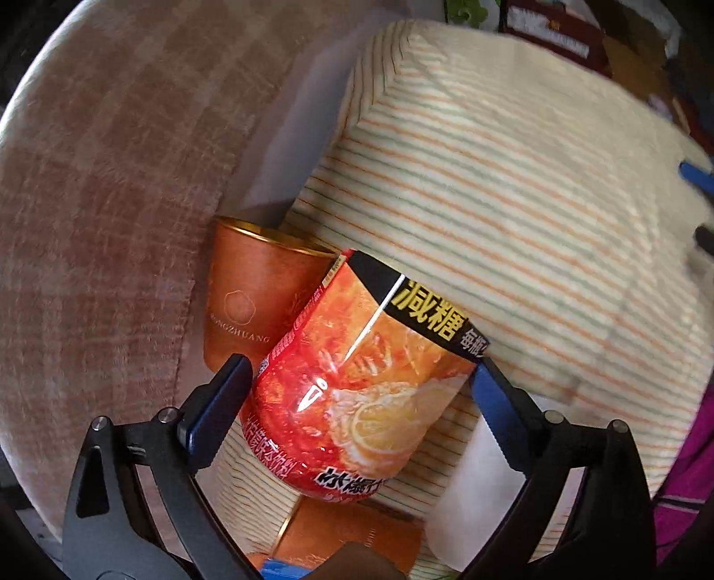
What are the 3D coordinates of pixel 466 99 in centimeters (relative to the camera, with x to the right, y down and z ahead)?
(7.6, -12.8, 14.9)

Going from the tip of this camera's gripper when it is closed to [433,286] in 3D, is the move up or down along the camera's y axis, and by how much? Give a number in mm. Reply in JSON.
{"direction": "up", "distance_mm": 33}

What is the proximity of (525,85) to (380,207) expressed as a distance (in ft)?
0.515

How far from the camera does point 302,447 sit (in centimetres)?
8.7

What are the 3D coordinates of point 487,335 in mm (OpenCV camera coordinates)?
(75, 30, 144)

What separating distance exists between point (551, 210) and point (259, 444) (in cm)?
20.0

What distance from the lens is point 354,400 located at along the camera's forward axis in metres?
0.088

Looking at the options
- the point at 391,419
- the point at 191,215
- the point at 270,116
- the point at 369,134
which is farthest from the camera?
the point at 369,134

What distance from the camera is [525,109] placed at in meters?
0.140

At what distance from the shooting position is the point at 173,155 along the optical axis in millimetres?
91

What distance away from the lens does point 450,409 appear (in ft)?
0.475

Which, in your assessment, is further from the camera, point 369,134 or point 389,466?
point 369,134

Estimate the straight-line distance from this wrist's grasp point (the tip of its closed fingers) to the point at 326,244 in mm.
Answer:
77

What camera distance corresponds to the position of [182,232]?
0.367 feet

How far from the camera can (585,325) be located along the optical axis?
0.125 metres

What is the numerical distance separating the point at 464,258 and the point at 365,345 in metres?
0.093

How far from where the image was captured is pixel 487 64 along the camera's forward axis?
147 millimetres

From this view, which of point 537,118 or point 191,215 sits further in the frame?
point 537,118

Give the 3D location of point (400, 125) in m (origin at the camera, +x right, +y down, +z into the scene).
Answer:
(0.029, -0.107, 0.163)

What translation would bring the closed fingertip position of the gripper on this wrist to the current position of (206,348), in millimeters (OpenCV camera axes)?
(-85, 2, 5)

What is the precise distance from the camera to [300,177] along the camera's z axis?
182 millimetres

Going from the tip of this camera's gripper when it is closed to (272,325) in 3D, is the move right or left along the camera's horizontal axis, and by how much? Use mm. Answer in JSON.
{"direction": "left", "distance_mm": 40}

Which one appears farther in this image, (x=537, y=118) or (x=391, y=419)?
(x=537, y=118)

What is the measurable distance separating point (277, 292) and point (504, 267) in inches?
4.89

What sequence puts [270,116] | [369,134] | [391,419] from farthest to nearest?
[369,134] > [270,116] > [391,419]

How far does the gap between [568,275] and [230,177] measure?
202 mm

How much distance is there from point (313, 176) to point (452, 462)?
0.211 meters
